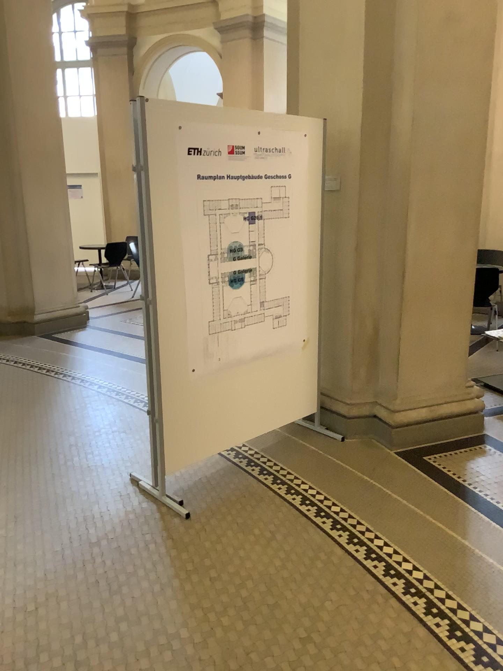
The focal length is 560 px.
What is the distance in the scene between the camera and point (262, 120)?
2.91 m

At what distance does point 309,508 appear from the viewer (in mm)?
2766

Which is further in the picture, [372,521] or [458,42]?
[458,42]

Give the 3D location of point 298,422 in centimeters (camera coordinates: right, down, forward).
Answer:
(30, 58, 363)

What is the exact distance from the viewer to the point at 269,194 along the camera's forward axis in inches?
119

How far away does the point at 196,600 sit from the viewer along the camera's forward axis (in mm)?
2160

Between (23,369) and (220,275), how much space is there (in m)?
2.87

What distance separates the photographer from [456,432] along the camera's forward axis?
3.53 meters

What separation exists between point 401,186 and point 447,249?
48 centimetres

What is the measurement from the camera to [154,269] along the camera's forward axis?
263cm

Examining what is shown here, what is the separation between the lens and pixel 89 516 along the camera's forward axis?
274 cm

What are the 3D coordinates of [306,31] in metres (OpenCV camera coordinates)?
(0.33, -1.84, 3.39)

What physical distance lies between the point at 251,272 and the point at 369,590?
165cm

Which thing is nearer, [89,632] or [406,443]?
[89,632]

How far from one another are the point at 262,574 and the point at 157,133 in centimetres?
195

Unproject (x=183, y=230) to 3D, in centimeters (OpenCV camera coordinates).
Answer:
(-33, -49, 266)

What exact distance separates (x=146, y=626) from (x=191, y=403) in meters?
1.11

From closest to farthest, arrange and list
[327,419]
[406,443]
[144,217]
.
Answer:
1. [144,217]
2. [406,443]
3. [327,419]

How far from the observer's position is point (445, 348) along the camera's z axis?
3.52 m

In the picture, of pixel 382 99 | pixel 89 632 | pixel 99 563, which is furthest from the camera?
pixel 382 99

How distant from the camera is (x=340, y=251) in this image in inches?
136

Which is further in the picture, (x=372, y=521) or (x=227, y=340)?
(x=227, y=340)

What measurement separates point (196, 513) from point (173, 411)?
1.68 feet
